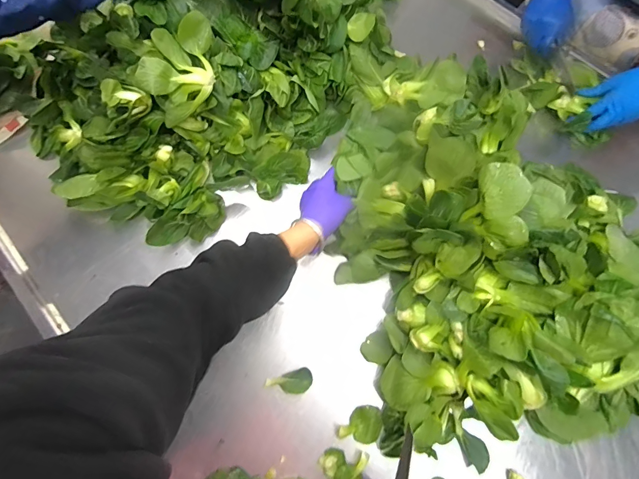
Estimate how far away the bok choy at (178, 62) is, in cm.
55.2
